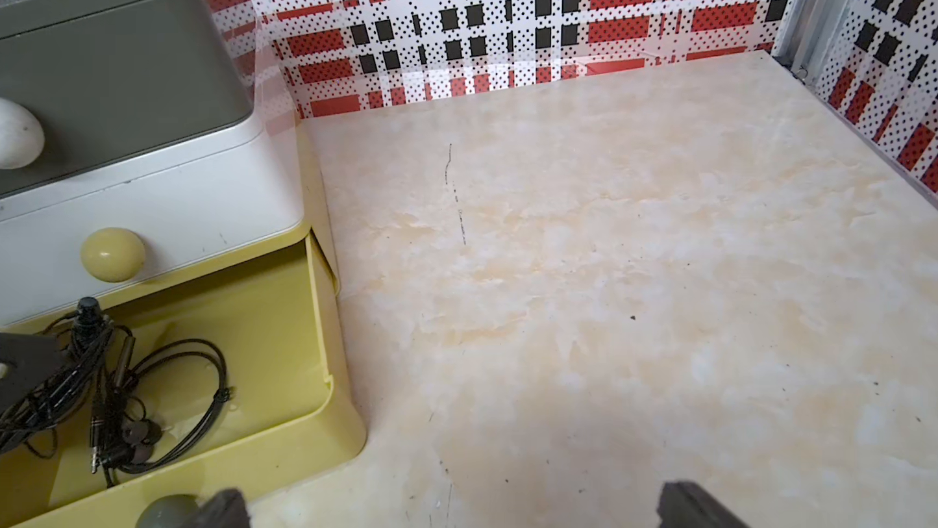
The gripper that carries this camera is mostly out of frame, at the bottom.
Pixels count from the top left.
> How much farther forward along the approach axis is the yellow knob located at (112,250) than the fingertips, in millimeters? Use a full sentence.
In the pointing direction, the distance still to close between the jaws and the yellow knob located at (112,250) is 154 millimeters.
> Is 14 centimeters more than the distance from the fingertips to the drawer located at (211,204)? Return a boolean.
false
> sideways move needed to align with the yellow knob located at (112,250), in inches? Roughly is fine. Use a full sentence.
Taken left-right from the claw, the yellow knob located at (112,250) is located 7 inches left.
